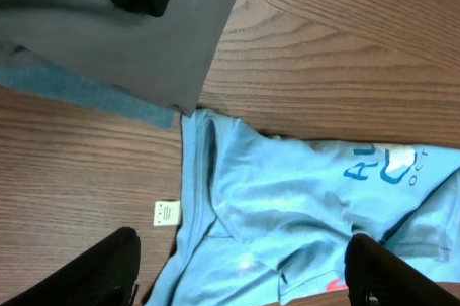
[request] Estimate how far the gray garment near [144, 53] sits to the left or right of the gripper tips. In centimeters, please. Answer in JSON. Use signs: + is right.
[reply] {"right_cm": -6}
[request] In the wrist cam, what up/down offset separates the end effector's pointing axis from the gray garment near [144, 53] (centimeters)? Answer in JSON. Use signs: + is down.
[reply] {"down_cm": -3}
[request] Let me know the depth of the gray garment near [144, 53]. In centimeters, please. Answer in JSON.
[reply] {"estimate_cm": 19}
